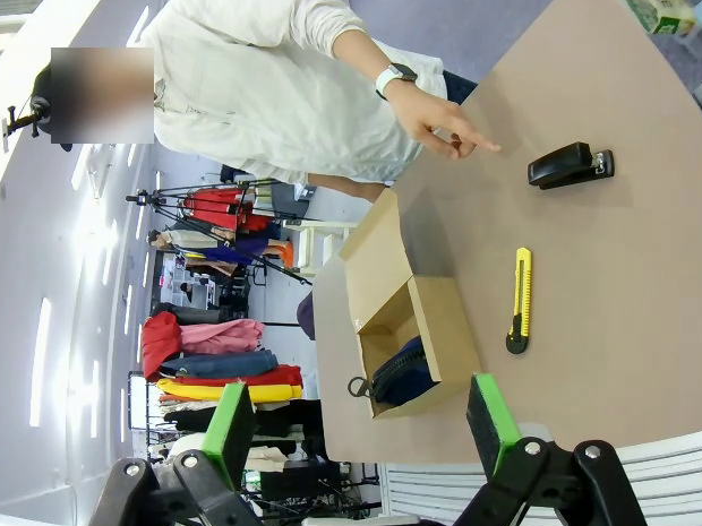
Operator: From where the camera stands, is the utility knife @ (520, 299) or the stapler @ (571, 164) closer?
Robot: stapler
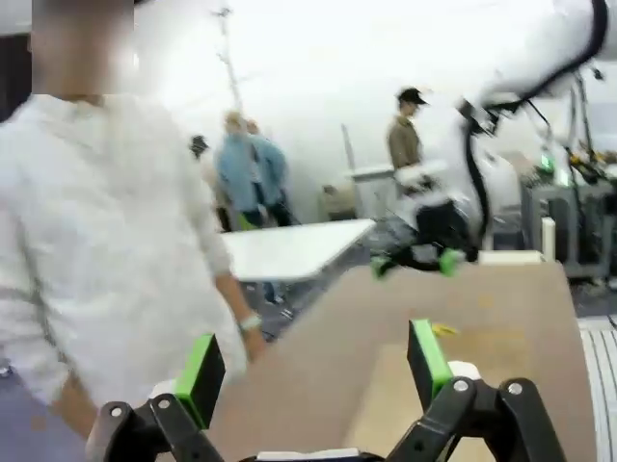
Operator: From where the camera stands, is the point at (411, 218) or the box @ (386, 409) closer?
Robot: box @ (386, 409)
